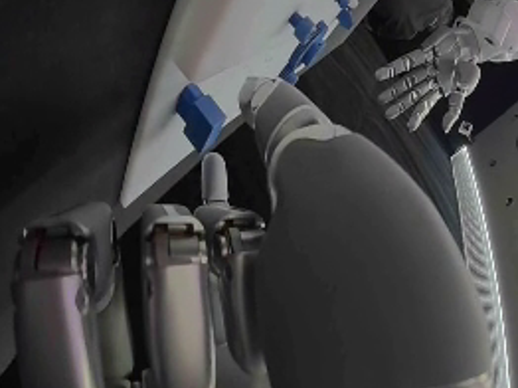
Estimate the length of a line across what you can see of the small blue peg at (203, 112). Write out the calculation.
Physical size ≈ 2.2 cm
Edges: (185, 131), (214, 102)
Size in pixels = √((214 - 185)² + (131 - 102)²) = 41 px
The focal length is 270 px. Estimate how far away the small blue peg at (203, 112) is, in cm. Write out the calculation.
Depth = focal length × physical size / size in pixels = 270 × 2.2 / 41 = 14.5 cm
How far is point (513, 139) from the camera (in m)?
2.135
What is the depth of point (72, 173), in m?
0.103
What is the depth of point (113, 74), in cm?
9.0
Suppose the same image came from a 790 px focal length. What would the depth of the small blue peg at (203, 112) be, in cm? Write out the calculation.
Depth = focal length × physical size / size in pixels = 790 × 2.2 / 41 = 42.4 cm
